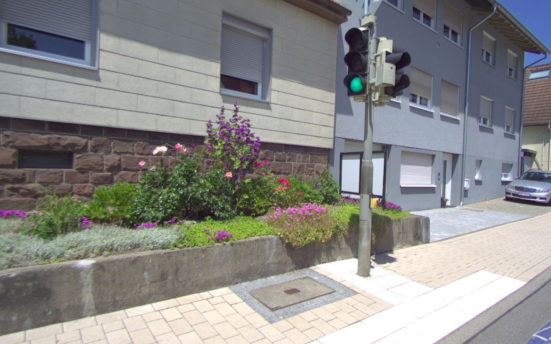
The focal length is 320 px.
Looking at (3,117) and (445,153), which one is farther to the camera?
(445,153)

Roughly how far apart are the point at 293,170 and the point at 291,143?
0.64 m

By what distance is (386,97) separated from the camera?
4.12m

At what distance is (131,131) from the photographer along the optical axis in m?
5.46

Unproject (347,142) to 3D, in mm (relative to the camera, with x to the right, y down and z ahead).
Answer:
(2075, -820, 9358)

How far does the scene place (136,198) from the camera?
168 inches

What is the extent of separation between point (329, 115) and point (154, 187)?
497 cm

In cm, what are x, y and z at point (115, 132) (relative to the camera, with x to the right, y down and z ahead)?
(-257, -62, 530)

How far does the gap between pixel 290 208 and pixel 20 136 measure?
394 centimetres

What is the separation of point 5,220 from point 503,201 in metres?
16.8

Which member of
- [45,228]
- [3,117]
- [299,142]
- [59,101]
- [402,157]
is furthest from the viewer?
[402,157]

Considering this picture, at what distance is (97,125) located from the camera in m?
5.17

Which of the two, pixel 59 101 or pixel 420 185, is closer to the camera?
pixel 59 101

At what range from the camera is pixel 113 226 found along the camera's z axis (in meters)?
4.20

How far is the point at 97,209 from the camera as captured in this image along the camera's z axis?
13.6 feet

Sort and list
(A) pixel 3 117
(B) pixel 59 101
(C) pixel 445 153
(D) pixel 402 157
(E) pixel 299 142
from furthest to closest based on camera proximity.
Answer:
1. (C) pixel 445 153
2. (D) pixel 402 157
3. (E) pixel 299 142
4. (B) pixel 59 101
5. (A) pixel 3 117

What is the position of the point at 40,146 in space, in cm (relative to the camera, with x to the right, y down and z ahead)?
(-336, -35, 472)

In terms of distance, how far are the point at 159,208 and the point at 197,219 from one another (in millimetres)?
615

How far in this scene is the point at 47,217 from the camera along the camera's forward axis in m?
3.56

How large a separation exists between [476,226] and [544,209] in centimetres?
668

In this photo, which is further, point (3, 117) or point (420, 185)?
point (420, 185)

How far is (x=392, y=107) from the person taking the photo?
32.8ft

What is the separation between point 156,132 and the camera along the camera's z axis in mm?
5714
